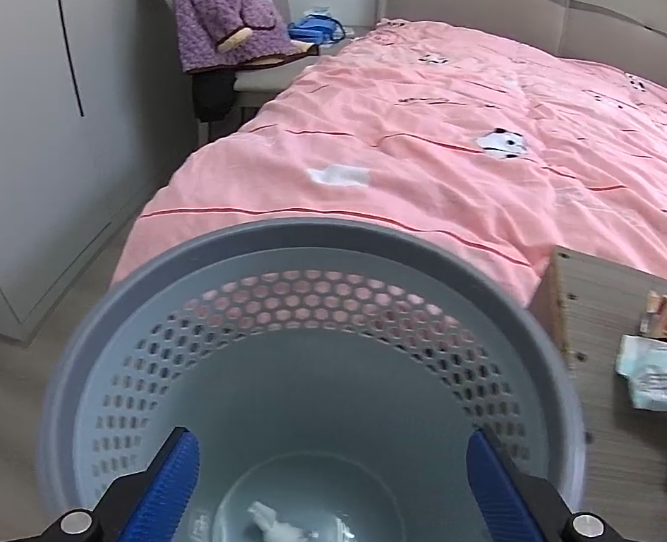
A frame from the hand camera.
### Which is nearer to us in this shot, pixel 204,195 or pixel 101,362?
Of pixel 204,195 and pixel 101,362, the one in front from the camera's view is pixel 101,362.

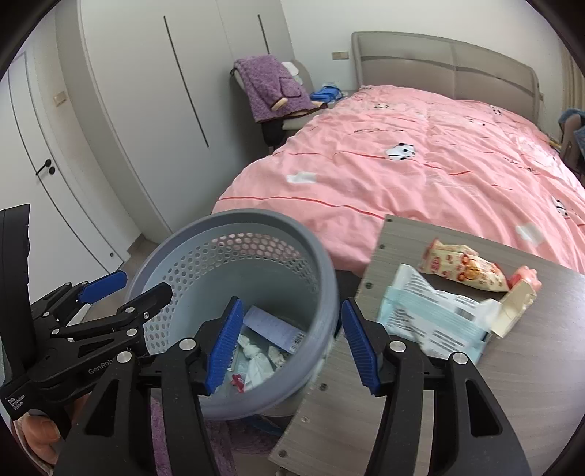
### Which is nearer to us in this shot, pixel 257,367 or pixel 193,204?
Of pixel 257,367 and pixel 193,204, the one in front from the camera's view is pixel 257,367.

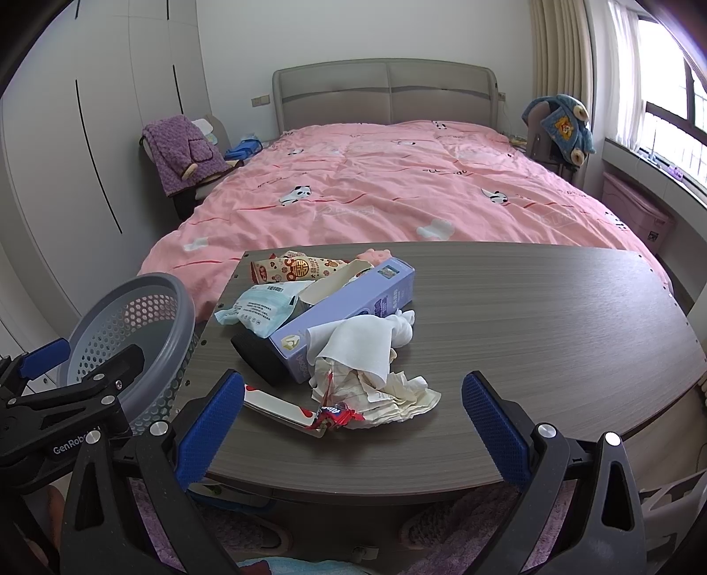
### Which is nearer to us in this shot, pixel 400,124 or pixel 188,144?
Of pixel 400,124 and pixel 188,144, the one in front from the camera's view is pixel 188,144.

